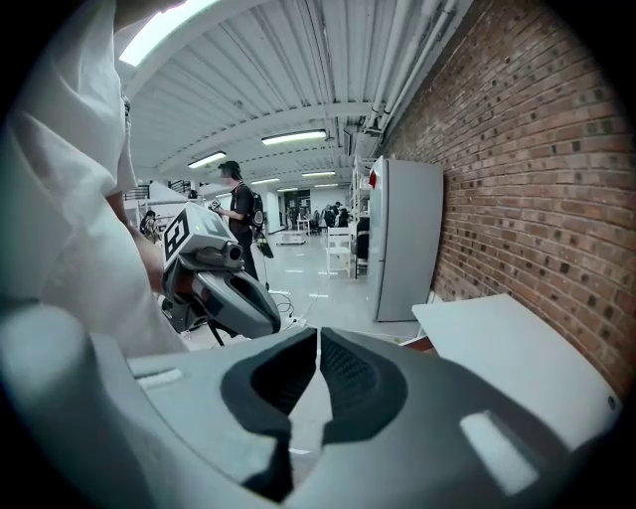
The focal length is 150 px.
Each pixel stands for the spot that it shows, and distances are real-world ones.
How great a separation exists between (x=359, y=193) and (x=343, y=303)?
177.1 cm

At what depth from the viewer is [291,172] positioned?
4288 mm

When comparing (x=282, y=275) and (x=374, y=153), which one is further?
(x=374, y=153)

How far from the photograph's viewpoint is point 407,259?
46.98 inches

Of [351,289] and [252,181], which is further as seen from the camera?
[252,181]

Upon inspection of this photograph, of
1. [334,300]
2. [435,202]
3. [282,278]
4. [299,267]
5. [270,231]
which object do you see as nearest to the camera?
[435,202]

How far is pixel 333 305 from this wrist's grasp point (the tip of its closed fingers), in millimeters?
1786

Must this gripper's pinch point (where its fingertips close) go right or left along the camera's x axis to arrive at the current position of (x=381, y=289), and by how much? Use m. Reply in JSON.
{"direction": "right", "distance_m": 0.588}

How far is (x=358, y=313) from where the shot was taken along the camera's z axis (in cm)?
160.3

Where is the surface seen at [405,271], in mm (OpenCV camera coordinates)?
(785, 173, 1225)

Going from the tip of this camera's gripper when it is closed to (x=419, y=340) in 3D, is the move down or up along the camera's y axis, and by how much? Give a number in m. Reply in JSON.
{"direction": "down", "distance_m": 0.317}

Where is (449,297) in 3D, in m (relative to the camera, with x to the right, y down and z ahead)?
(1.101, 0.379, 0.992)

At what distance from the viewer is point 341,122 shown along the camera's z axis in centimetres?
247.4

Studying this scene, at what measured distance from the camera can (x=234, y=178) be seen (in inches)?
60.39

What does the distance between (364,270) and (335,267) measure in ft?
1.862

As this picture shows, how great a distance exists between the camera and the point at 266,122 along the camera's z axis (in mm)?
2168

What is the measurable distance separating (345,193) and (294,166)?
5.805ft

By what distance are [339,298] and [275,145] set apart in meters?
3.984

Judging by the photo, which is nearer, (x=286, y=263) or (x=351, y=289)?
(x=351, y=289)

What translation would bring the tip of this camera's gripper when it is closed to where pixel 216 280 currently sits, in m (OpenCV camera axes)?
(-0.101, -0.023, 0.033)

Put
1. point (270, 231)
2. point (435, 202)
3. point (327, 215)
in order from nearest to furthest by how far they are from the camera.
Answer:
point (435, 202) < point (327, 215) < point (270, 231)

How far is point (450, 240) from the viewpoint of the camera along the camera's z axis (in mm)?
1016

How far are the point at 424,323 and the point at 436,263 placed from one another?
3.668 ft

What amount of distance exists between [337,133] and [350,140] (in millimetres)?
466

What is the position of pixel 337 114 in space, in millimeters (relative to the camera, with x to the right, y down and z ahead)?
(322, -2290, 1970)

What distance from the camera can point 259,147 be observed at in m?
3.323

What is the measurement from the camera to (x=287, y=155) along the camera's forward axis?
398.4 centimetres
